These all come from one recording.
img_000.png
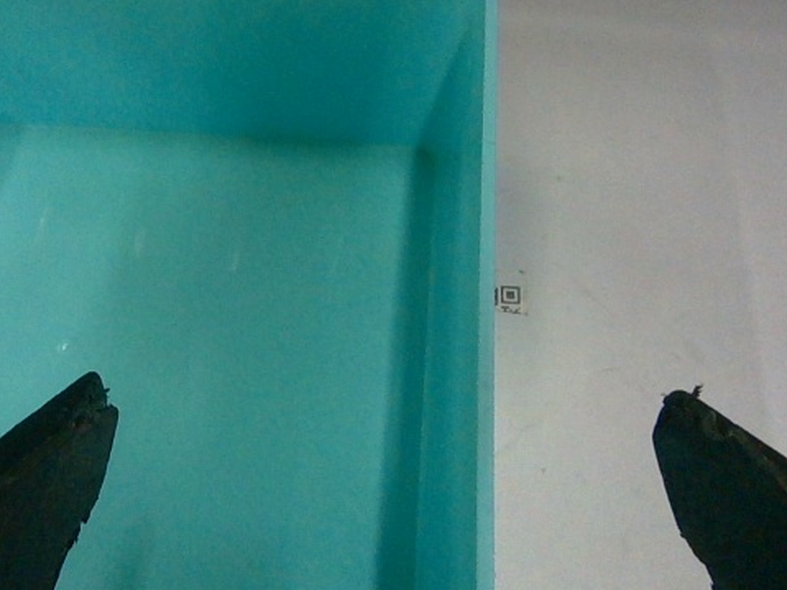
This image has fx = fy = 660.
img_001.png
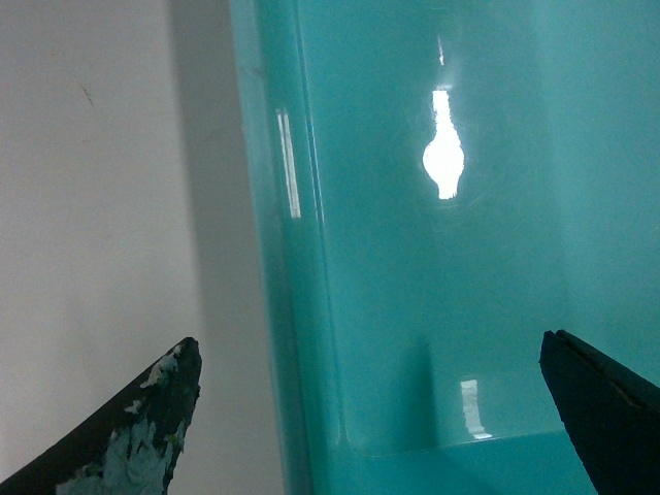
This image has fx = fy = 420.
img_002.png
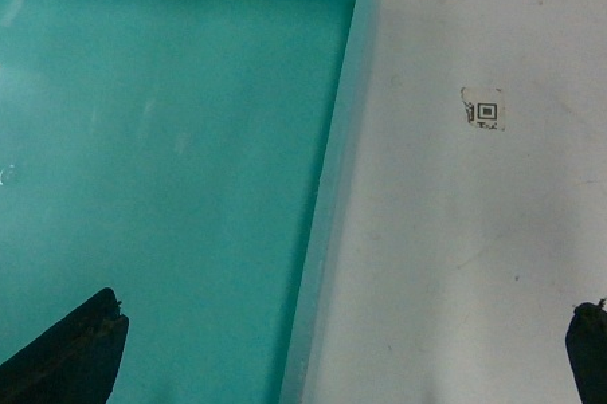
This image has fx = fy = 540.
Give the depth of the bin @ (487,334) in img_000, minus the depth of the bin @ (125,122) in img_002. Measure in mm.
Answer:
-80 mm
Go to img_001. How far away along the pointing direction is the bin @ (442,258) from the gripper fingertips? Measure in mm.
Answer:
61 mm
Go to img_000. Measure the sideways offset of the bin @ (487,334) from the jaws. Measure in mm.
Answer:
right 31 mm
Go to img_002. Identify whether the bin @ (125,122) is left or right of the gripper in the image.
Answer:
left
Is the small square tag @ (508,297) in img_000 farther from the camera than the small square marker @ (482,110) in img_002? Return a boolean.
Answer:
true
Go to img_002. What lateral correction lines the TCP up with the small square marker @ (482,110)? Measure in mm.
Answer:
right 67 mm
